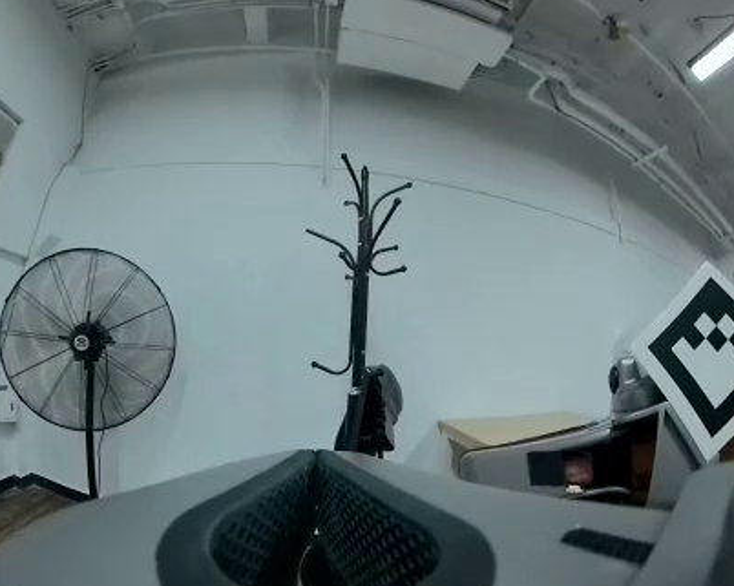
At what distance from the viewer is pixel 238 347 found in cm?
132.4

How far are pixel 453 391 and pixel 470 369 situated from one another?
0.17 m

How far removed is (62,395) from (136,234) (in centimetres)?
98.9

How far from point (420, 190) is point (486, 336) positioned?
1.01 meters

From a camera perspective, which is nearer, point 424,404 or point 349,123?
point 424,404

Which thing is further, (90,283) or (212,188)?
(212,188)

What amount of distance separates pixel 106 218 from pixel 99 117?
977 millimetres

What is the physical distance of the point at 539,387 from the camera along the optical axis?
1725mm

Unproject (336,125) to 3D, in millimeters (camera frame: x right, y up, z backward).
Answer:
(-171, 1151, -1751)

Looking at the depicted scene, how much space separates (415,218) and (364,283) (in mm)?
971

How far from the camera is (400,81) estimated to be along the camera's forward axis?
6.519 ft

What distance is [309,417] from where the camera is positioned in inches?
52.96

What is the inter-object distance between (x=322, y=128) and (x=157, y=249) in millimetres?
1301

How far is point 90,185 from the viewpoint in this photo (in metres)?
1.23

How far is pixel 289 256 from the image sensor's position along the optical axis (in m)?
1.49

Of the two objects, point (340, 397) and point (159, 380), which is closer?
point (159, 380)

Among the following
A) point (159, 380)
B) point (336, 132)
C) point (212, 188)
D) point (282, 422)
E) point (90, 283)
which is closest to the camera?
point (90, 283)

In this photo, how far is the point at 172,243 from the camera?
1.33 m

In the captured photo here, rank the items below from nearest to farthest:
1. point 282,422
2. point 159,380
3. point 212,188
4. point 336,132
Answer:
point 159,380, point 282,422, point 212,188, point 336,132

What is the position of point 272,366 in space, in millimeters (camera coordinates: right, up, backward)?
(-485, -382, -1352)

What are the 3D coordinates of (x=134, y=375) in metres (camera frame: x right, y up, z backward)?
(-1.067, -0.373, -0.968)

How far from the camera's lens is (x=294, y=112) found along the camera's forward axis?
169.3 centimetres

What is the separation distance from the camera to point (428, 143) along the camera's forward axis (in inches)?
74.97
